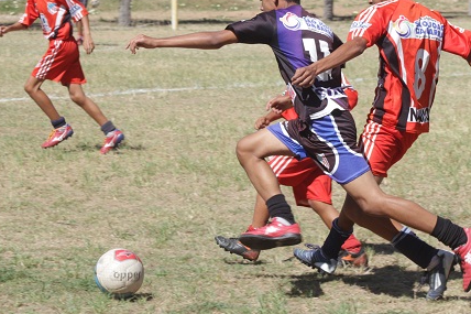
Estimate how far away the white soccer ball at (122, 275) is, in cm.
540.2
